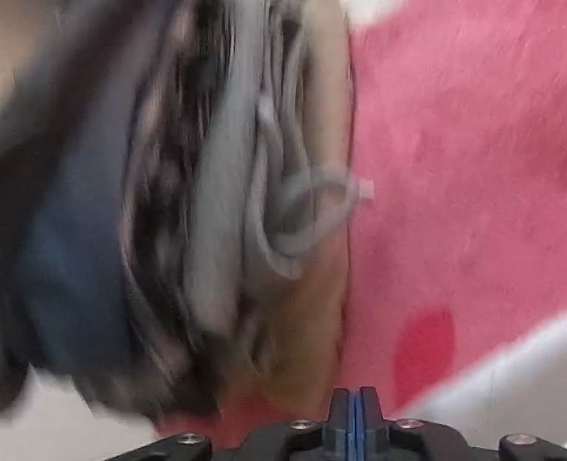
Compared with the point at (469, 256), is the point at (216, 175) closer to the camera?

No

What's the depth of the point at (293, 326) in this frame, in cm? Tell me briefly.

Depth: 22.7 centimetres.

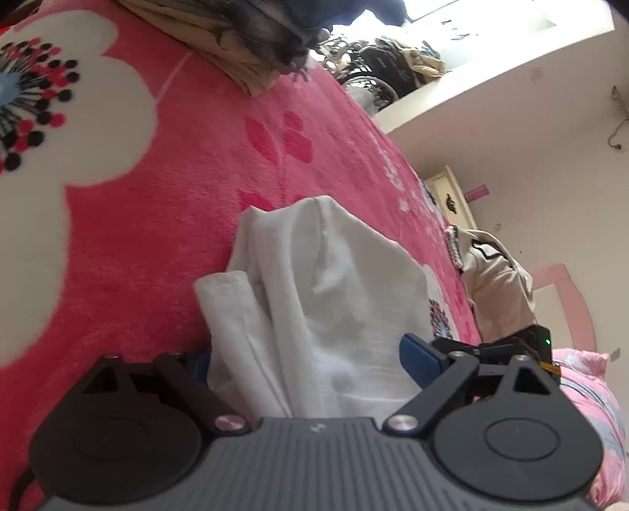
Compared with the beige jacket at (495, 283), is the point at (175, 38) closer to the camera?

Yes

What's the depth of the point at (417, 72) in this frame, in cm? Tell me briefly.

Depth: 157.7 centimetres.

